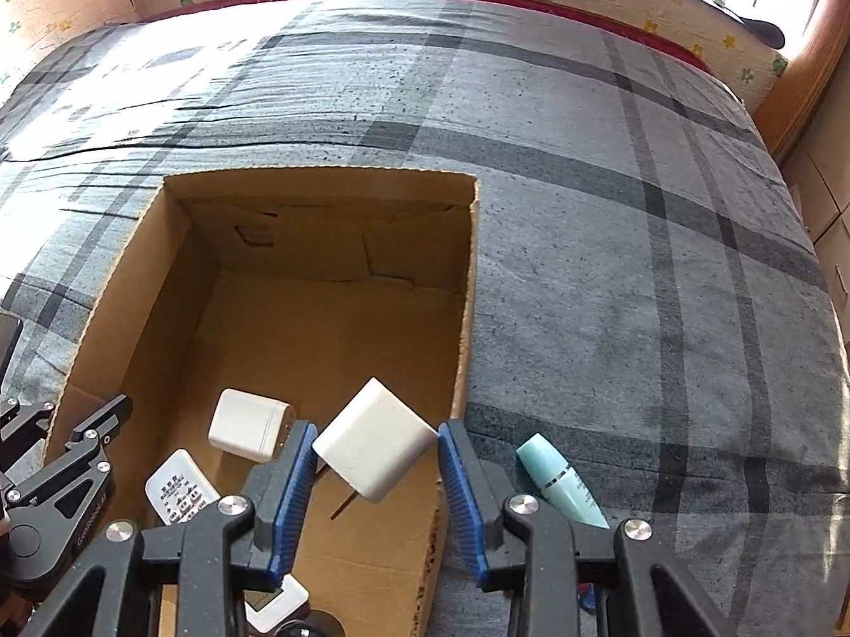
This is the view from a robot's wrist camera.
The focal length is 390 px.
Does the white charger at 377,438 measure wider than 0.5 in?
Yes

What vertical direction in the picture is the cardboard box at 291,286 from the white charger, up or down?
up

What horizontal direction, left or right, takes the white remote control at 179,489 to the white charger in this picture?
right

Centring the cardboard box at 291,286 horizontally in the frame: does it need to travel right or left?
right

